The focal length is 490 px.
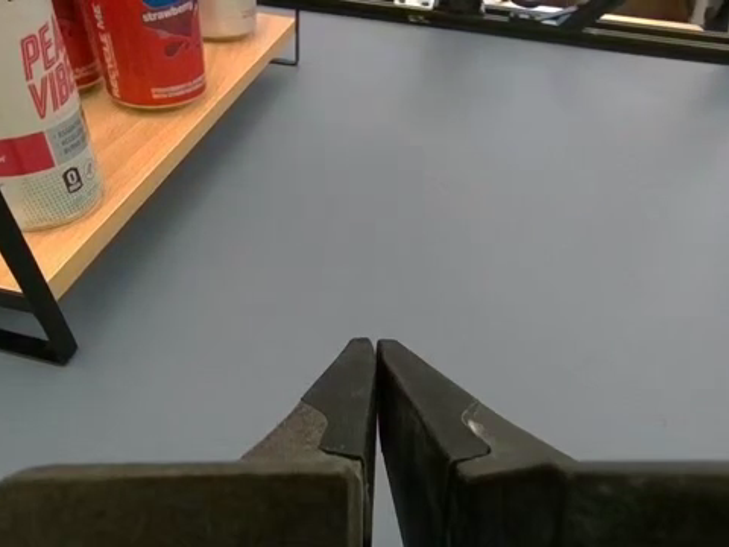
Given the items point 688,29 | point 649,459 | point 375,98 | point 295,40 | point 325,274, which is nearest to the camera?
point 649,459

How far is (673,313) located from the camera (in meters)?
0.29

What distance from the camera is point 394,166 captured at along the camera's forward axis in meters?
0.39

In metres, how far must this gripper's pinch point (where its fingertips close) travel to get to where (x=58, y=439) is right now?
0.16

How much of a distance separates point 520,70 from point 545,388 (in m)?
0.45

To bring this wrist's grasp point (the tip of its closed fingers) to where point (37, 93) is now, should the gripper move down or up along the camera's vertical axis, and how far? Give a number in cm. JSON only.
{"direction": "up", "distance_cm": 9.4}

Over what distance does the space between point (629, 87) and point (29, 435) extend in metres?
0.63

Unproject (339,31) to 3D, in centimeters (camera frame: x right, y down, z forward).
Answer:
(-3.3, -30.7, 62.2)

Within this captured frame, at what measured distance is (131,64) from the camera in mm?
289

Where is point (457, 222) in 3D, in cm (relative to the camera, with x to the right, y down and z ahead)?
(6.2, -3.4, 33.9)

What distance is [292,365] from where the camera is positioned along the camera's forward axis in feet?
0.77

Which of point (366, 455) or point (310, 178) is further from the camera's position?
point (310, 178)

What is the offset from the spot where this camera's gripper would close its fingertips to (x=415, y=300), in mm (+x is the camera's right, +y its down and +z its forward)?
(26, -5, 169)

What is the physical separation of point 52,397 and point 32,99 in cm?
12.6

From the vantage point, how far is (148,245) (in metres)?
0.29

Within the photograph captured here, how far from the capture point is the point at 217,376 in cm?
22.4

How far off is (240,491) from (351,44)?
0.63 m

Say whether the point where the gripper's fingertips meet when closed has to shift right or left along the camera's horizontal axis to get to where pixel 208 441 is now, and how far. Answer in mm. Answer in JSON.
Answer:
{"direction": "left", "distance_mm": 67}

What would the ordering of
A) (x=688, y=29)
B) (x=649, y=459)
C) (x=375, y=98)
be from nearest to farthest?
(x=649, y=459) → (x=375, y=98) → (x=688, y=29)

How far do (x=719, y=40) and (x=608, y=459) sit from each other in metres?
0.68

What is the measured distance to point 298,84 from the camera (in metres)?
0.49

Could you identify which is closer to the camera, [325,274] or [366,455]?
[366,455]

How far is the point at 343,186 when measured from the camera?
0.36 metres

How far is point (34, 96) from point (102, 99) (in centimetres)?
14.3

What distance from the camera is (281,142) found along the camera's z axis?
1.304ft

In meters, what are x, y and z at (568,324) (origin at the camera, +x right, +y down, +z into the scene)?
(0.111, 0.028, 0.278)

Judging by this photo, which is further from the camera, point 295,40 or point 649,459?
point 295,40
